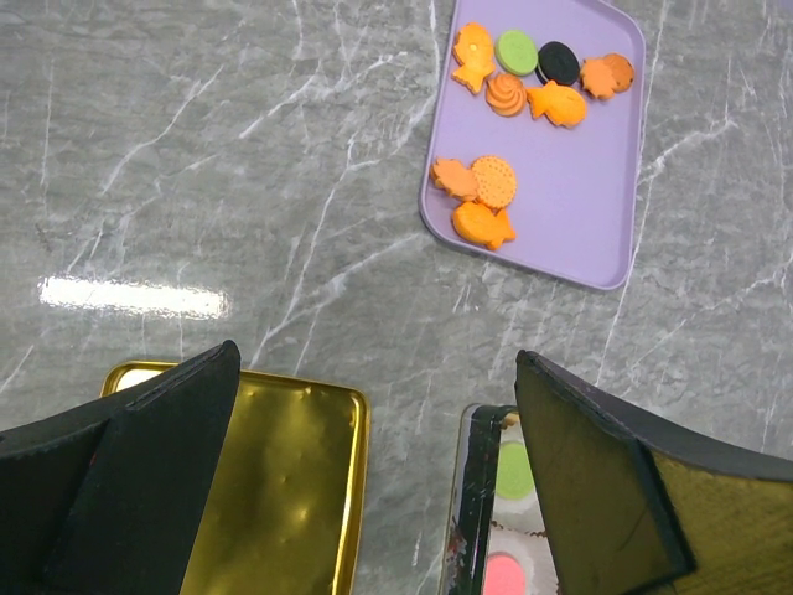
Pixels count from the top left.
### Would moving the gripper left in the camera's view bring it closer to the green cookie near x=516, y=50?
No

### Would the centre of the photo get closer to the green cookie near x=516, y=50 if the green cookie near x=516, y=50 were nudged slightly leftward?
Yes

